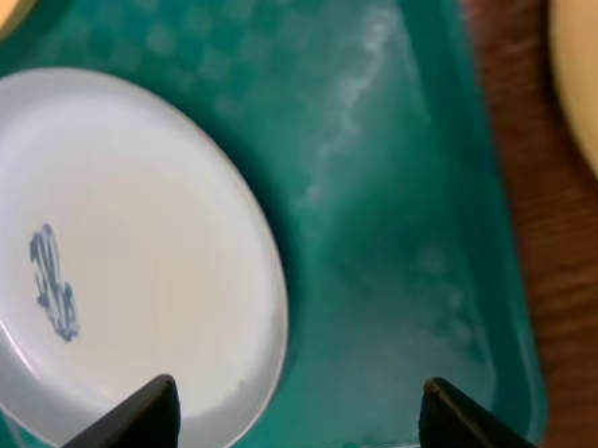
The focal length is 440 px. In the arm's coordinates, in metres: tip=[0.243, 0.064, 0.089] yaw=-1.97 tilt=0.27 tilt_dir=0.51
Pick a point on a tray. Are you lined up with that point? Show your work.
Tray: pixel (323, 85)
Spot straight below the gripper: (345, 269)
Error right in the image: about -0.011 m
Error up in the image: about 0.071 m
Image right, in the arm's axes = (cos(yaw), sin(yaw)) = (cos(-1.97), sin(-1.97)) = (-0.389, -0.921)
Image up, in the arm's axes = (-sin(yaw), cos(yaw)) = (0.921, -0.389)
Move = error right * image right + error up * image up = -0.011 * (-0.389, -0.921) + 0.071 * (0.921, -0.389) = (0.070, -0.017) m
Target = tip + move = (0.243, 0.064) + (0.070, -0.017) = (0.313, 0.047) m
Length of the move = sqrt(0.070^2 + (-0.017)^2) = 0.072 m
Lined up (within 0.02 m)? 0.072 >= 0.02, so no
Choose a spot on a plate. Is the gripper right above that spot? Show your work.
Plate: pixel (103, 271)
Spot straight below the gripper: (345, 269)
Error right in the image: about -0.115 m
Error up in the image: about -0.012 m
Image right, in the arm's axes = (cos(yaw), sin(yaw)) = (cos(-1.97), sin(-1.97)) = (-0.389, -0.921)
Image up, in the arm's axes = (-sin(yaw), cos(yaw)) = (0.921, -0.389)
Move = error right * image right + error up * image up = -0.115 * (-0.389, -0.921) + (-0.012) * (0.921, -0.389) = (0.034, 0.111) m
Target = tip + move = (0.243, 0.064) + (0.034, 0.111) = (0.277, 0.175) m
Length of the move = sqrt(0.034^2 + 0.111^2) = 0.116 m
Lined up (within 0.02 m)? 0.116 >= 0.02, so no
